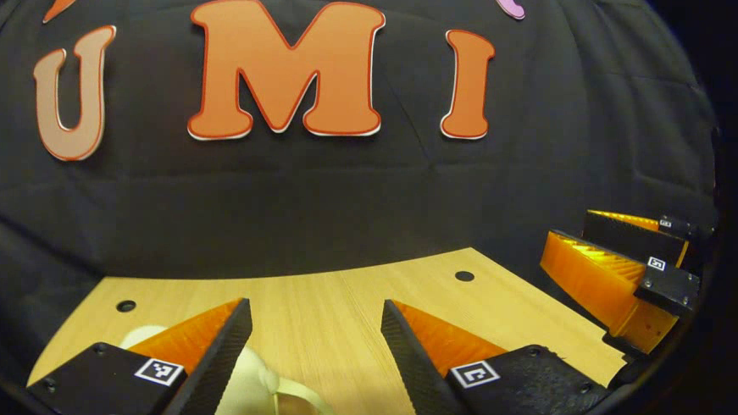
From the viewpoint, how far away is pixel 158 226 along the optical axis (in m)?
0.457

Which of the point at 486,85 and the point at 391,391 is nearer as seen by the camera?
the point at 391,391

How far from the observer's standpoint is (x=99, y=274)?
17.73 inches

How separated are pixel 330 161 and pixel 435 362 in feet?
1.560

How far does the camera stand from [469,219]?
733 millimetres

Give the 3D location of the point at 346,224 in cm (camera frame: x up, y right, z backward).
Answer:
(-4.4, -4.8, -59.8)

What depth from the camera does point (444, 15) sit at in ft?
1.458

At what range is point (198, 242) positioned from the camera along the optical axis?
0.510 metres

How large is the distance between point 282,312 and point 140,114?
0.538 metres

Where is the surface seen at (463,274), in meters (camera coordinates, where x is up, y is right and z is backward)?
(-0.202, 0.258, -0.676)

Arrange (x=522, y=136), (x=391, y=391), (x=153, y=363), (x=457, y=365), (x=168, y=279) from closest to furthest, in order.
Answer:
(x=153, y=363)
(x=457, y=365)
(x=391, y=391)
(x=168, y=279)
(x=522, y=136)

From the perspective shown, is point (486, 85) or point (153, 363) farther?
point (486, 85)

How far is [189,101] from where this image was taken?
1.206 feet

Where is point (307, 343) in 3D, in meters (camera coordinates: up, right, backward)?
(-0.286, -0.100, -0.432)

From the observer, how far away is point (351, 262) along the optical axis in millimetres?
659

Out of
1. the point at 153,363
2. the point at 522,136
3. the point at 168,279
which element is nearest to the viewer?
the point at 153,363

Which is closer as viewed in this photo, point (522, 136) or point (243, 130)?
point (243, 130)

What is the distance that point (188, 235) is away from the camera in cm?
49.3

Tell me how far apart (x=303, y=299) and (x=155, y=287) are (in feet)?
1.322

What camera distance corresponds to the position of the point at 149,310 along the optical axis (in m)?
0.426

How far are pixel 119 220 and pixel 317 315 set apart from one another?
50.4cm

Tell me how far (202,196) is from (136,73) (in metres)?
0.317

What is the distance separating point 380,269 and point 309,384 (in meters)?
0.396
